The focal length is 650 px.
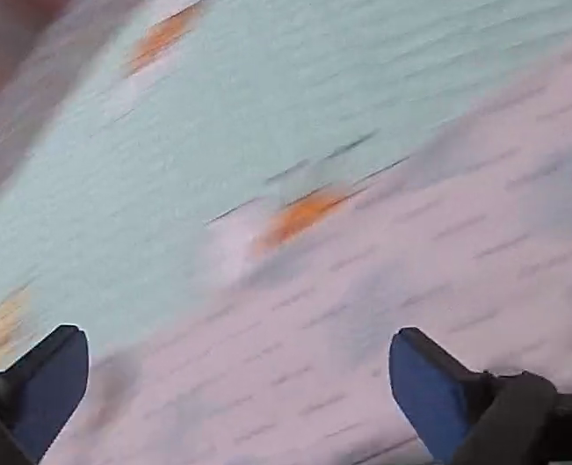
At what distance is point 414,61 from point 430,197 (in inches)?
3.15

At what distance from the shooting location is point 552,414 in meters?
0.084

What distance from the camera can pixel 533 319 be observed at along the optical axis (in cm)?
17.8

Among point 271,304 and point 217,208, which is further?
point 217,208

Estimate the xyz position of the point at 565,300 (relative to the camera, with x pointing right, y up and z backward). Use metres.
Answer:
(0.079, -0.020, -0.173)

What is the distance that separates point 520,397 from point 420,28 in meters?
0.237

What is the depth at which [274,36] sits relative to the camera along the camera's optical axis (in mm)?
411

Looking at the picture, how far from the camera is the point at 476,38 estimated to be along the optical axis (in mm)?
258

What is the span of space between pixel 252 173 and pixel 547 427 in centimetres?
27.4

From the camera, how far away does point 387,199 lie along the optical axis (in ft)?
0.832

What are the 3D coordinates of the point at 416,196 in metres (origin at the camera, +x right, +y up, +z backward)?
(0.049, 0.013, -0.242)

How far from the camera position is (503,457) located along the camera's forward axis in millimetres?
72

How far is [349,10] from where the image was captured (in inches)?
13.84

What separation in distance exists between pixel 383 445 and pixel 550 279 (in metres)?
0.071

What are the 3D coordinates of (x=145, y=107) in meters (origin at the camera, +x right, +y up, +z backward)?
(-0.118, 0.105, -0.537)

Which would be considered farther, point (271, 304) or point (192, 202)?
point (192, 202)

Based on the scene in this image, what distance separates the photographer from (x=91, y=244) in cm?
47.3

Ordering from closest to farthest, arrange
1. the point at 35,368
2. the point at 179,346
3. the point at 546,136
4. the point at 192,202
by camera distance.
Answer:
the point at 35,368
the point at 546,136
the point at 179,346
the point at 192,202

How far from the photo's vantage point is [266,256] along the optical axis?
293 millimetres

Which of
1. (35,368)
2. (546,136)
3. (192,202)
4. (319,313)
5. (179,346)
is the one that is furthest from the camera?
(192,202)

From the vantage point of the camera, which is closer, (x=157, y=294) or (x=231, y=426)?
(x=231, y=426)

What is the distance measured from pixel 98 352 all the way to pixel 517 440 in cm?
33.1

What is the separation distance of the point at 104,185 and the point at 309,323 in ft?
1.038
